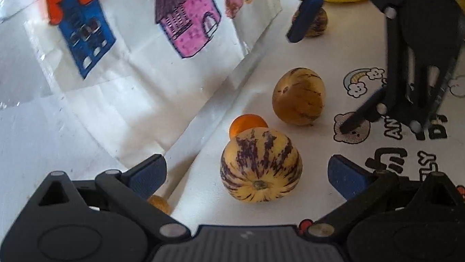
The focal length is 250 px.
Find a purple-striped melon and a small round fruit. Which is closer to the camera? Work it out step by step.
Purple-striped melon: pixel (260, 164), depth ≈ 14.2 cm
Small round fruit: pixel (300, 91), depth ≈ 19.7 cm
Compare the depths: 14.2 < 19.7
Closer to the camera: purple-striped melon
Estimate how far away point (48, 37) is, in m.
0.110
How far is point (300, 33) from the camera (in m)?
0.229
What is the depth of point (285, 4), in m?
0.439
